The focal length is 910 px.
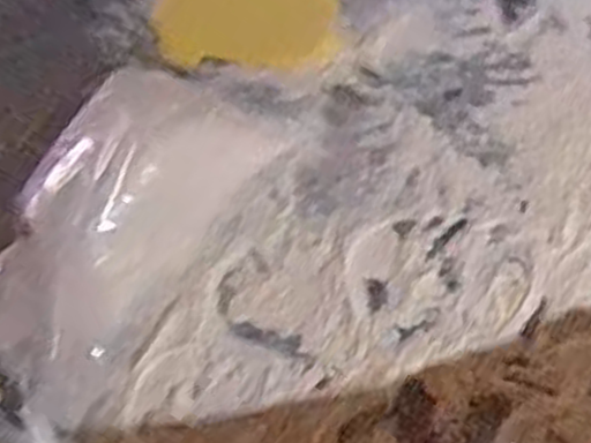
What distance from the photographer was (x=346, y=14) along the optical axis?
0.684 m

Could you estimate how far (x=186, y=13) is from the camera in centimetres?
70.4

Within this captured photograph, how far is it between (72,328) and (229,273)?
9.8 centimetres

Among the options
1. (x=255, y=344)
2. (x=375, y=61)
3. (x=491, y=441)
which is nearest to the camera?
(x=491, y=441)

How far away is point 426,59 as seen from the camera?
2.143 ft

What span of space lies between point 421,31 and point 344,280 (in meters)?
0.206

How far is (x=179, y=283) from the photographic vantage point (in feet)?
1.951

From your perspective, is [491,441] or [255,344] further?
[255,344]

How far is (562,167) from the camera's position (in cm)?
59.6

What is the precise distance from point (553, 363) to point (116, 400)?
259 mm

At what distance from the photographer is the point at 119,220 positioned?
576 millimetres

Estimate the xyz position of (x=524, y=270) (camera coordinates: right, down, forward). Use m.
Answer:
(0.145, 0.032, 0.567)

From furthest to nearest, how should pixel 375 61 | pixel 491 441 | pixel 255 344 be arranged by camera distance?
pixel 375 61
pixel 255 344
pixel 491 441

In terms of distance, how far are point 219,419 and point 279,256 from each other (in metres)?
0.107

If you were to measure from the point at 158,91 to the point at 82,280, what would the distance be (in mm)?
131

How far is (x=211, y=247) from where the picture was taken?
607mm

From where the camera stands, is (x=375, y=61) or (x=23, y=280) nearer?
(x=23, y=280)

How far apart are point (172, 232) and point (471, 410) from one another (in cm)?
21.7

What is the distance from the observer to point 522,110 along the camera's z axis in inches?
24.61

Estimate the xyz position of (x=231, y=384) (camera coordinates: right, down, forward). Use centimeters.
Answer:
(-3.7, 9.7, 56.5)

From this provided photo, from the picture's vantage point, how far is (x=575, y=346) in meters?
0.539

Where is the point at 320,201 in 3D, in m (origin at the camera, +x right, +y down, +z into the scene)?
(0.017, -0.014, 0.615)
